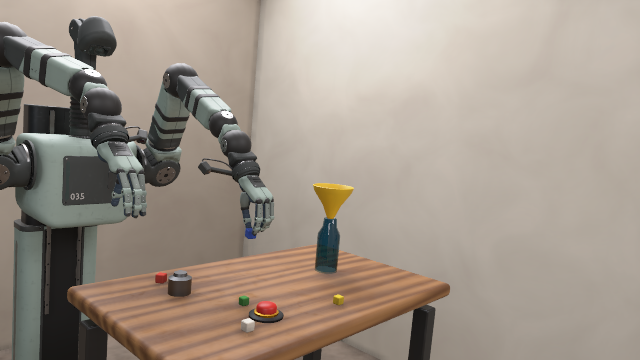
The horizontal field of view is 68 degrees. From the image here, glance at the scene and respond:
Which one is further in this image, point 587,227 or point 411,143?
point 411,143

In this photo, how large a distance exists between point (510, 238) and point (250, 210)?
176.1cm

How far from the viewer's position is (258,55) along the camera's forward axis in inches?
123.67

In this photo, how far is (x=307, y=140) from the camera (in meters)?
2.849

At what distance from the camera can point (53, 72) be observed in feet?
3.002

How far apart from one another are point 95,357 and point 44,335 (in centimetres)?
51.5

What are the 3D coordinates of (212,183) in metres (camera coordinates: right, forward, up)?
(-0.690, 3.030, -0.022)

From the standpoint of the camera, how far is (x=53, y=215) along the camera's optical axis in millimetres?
1165

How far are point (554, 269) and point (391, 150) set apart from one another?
0.939 m

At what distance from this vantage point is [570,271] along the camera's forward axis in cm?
187.9

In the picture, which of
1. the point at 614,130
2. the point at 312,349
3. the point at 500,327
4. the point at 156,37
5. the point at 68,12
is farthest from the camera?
the point at 156,37

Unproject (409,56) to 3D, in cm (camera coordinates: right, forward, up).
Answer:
(44.8, 236.0, 61.8)

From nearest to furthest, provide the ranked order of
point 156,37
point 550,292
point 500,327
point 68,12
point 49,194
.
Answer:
point 49,194, point 550,292, point 500,327, point 68,12, point 156,37

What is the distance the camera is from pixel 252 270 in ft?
3.936

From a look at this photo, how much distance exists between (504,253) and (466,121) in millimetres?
613

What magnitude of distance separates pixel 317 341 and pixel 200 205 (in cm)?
226.1

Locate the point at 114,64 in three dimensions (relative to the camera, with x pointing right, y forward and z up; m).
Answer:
(-1.079, 2.477, 0.606)

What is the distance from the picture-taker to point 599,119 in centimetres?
180.1

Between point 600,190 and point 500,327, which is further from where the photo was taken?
point 500,327

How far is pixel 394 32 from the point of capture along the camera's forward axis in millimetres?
2417

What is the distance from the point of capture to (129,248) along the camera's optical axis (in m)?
2.676

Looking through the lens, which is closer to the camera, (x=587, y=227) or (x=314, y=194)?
(x=587, y=227)

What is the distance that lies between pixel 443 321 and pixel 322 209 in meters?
0.924
